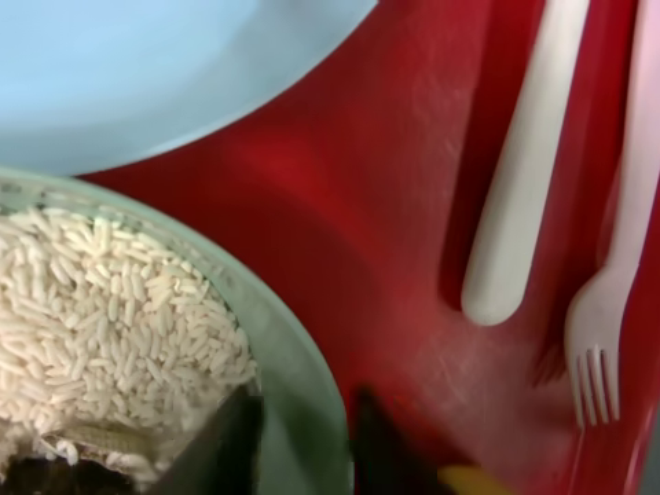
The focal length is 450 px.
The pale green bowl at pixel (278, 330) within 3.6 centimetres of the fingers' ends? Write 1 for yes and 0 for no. 1
